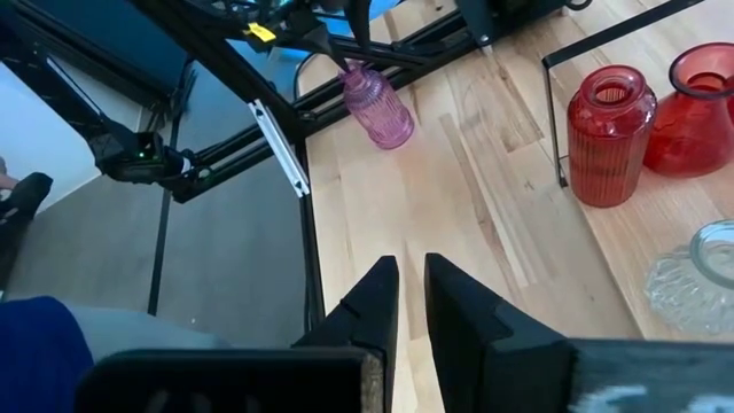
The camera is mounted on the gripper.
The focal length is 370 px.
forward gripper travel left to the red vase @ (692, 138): 18 cm
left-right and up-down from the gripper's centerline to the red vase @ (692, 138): 23 cm to the right / 1 cm up
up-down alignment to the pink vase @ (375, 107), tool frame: 1 cm up
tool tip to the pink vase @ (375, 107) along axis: 38 cm
